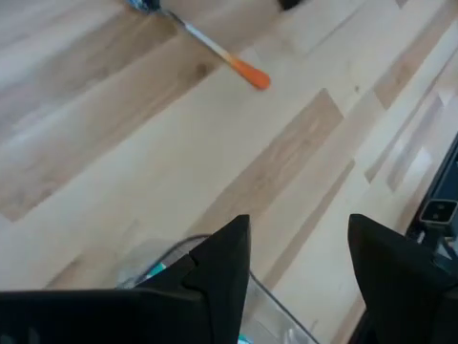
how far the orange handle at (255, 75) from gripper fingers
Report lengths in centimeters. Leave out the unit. 24.1
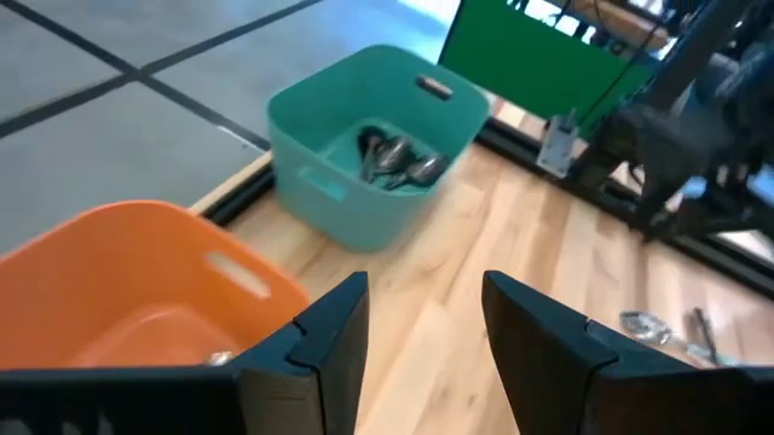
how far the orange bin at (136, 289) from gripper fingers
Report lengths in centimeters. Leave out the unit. 29.9
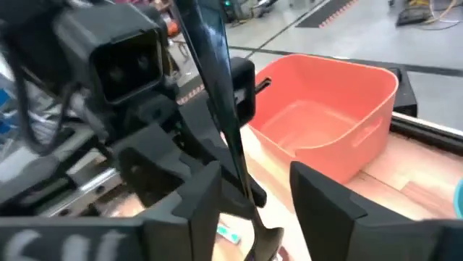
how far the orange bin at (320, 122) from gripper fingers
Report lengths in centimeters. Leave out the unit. 41.8
